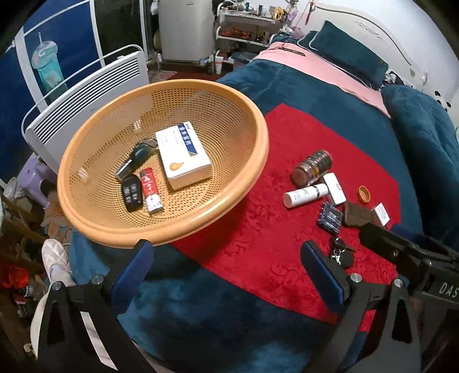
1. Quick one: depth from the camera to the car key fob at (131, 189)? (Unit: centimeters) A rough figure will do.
roughly 23 centimeters
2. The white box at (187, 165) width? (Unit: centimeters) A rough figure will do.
roughly 6 centimeters
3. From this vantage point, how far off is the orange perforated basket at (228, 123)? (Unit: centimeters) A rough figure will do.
roughly 26 centimeters
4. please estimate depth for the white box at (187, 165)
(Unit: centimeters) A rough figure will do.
roughly 23 centimeters
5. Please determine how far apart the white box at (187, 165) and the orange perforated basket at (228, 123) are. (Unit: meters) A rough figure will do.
roughly 0.09 meters
